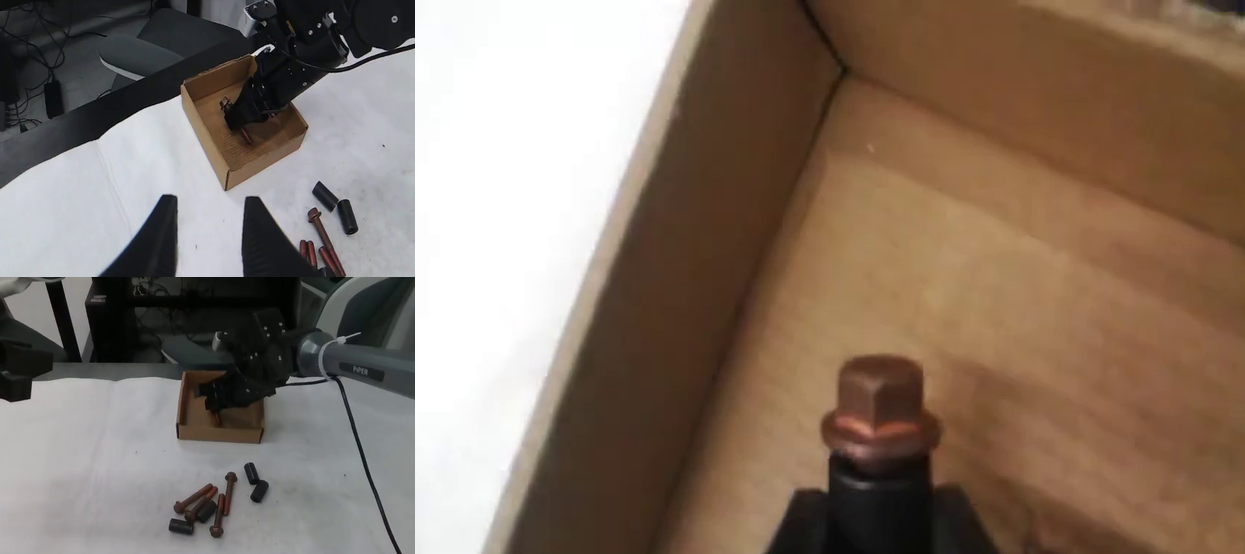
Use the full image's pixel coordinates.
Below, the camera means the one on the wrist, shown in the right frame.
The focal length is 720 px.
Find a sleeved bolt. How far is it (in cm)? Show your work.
Location: (880, 404)
Endpoints: (861, 357), (891, 467)
Apparent span = √((891 − 861)² + (467 − 357)²) = 114 px
True span ≈ 1.6 cm
Depth = focal length × true span / apparent span = 720 × 1.6 / 114 = 10.1 cm
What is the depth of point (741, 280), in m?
0.159
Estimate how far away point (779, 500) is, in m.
0.153
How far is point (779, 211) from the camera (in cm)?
16.2
